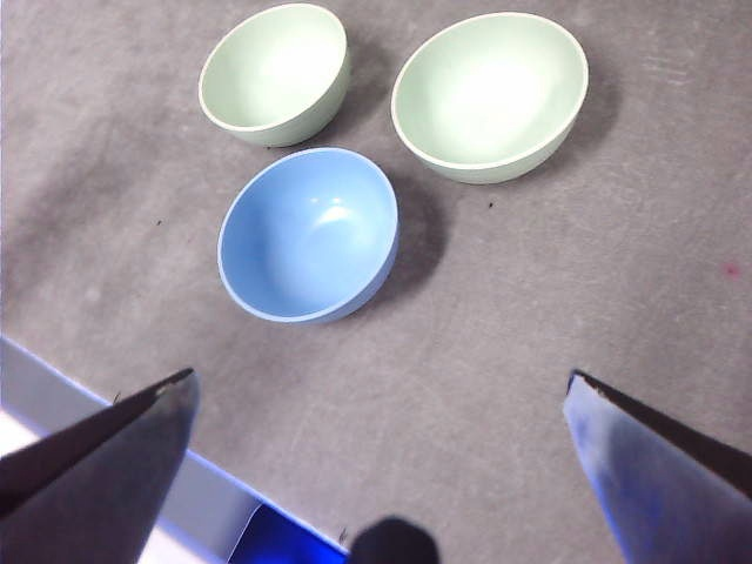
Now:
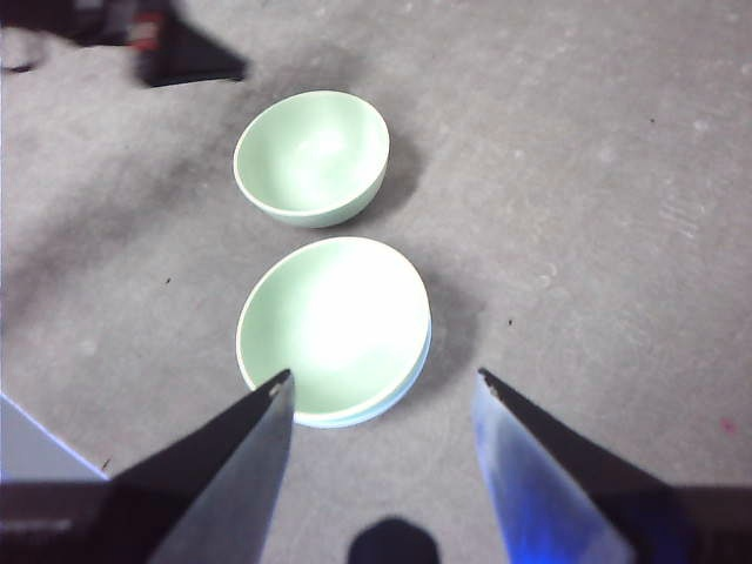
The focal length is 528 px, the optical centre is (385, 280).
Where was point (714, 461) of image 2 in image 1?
[721, 308]
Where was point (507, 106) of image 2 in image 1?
out of view
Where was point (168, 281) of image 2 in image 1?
[159, 223]
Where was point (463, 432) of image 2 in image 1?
[450, 319]
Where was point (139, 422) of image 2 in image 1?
[143, 354]
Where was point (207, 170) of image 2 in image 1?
[186, 114]
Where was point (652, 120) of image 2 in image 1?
out of view
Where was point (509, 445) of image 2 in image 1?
on the gripper
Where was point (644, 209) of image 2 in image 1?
[628, 64]
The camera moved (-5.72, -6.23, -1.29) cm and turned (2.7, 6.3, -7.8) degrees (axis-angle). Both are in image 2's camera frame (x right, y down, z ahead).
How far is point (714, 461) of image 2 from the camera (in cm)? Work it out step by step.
In image 1: (721, 308)
Lens distortion: small
With the camera's turn undone = (721, 308) rotated by (-2.7, -6.3, 7.8) degrees = (638, 370)
Disparity in y = 370 - 461 = -91 px
Pixels from centre = 370 - 280 = 90 px
Depth = (focal length * move down - pixels from centre * move ahead) / disparity = (528 * (-6.23) - 90 * (-1.29)) / (-91) = (-3289.44 - (-116.1)) / (-91) = -3173.34 / (-91) = 34.9 cm
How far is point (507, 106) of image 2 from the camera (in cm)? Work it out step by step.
In image 1: out of view, so can't triangulate
Depth: about 51.3 cm
